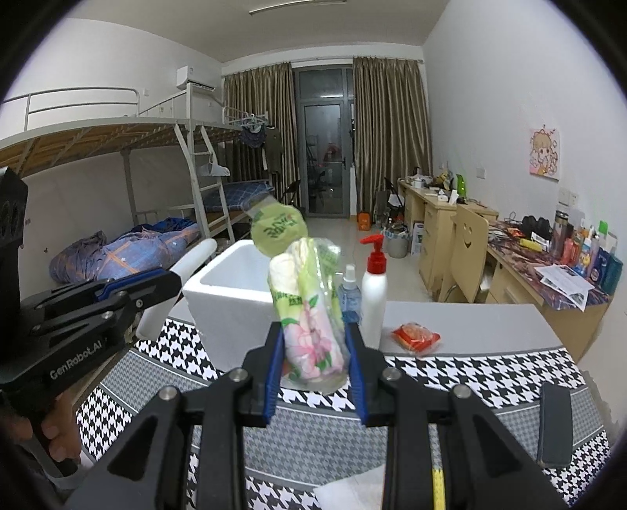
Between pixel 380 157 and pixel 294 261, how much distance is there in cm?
369.6

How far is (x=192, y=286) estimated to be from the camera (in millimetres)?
282

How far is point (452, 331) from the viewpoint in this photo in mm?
403

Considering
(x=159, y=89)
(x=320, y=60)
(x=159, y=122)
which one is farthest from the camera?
(x=320, y=60)

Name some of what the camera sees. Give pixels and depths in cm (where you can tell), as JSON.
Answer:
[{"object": "tissue packet", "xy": [309, 310], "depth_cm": 10.7}, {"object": "red packet", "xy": [416, 337], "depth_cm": 37.2}, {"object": "houndstooth cloth", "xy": [470, 380]}, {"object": "spray bottle", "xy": [349, 292], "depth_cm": 40.5}]

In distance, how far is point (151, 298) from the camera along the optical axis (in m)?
0.124

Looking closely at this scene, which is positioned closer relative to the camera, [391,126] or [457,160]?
[457,160]

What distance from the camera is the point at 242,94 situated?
3137 millimetres

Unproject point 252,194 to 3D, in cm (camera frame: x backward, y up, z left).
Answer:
(-319.3, 101.6, 85.9)

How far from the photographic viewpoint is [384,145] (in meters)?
3.183

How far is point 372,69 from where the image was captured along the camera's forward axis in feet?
8.713

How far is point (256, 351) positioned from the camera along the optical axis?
0.095m

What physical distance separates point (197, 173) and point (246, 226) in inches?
53.42

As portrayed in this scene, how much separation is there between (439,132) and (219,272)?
346.9 centimetres

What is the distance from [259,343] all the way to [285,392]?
96 millimetres

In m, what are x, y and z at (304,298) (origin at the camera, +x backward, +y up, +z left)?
(-0.112, -0.015, 0.004)

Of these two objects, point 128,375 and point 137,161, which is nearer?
point 128,375

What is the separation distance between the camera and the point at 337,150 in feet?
11.602
